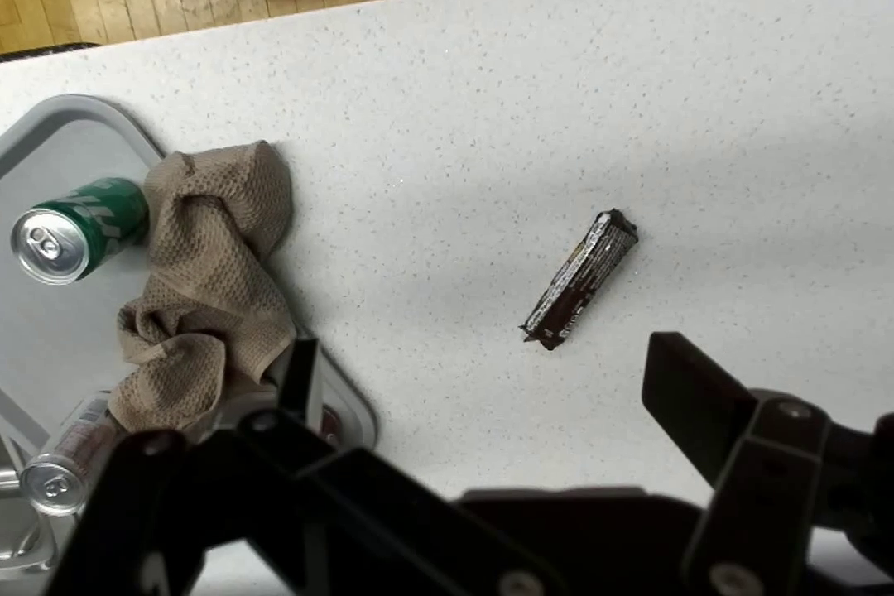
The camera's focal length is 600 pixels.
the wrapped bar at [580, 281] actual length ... 122 millimeters
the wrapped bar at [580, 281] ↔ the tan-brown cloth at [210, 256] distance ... 289 millimeters
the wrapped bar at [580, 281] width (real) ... 33 millimeters
